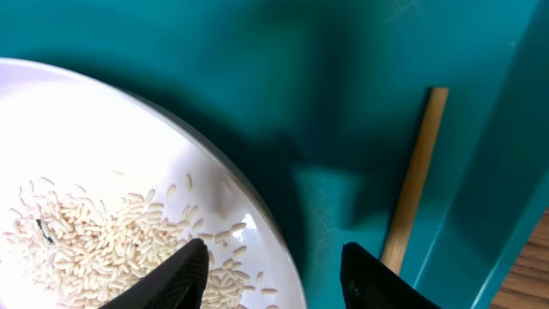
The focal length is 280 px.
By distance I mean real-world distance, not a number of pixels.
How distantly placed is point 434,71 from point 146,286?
9.4 cm

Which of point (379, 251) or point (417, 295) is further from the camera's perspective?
point (379, 251)

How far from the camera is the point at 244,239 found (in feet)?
0.361

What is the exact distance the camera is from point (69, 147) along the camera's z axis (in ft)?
0.352

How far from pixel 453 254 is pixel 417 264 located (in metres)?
0.014

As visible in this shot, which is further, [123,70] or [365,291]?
[123,70]

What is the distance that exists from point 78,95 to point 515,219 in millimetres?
148

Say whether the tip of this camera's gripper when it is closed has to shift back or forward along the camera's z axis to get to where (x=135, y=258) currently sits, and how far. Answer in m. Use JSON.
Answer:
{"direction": "forward", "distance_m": 0.021}

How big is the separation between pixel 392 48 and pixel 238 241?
87 millimetres

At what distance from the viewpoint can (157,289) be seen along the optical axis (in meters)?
0.060

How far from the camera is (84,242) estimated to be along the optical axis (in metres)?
0.116

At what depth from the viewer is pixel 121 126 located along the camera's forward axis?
0.331 ft

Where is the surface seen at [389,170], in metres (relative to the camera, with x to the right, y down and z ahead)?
(0.038, 0.005, 0.094)

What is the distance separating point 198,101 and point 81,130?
0.156 ft

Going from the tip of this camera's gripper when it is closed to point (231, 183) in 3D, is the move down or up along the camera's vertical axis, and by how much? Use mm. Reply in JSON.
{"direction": "up", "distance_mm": 23}

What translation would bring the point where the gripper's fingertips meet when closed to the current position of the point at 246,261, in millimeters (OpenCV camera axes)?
(-11, 10, 18)

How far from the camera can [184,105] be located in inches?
3.88

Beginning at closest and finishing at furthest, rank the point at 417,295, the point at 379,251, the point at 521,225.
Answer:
the point at 417,295, the point at 521,225, the point at 379,251

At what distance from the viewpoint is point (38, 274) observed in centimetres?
12.7

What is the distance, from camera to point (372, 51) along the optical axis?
0.082m

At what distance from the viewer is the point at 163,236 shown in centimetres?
11.2

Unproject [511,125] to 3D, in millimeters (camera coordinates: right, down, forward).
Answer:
(68, -8, 79)

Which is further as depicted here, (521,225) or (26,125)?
(26,125)

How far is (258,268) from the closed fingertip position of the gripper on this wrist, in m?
0.023

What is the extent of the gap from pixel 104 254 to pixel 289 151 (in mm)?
91

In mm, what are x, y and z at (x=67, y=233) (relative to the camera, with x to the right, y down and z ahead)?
(-87, 33, 116)

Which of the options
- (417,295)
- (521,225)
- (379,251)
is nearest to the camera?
(417,295)
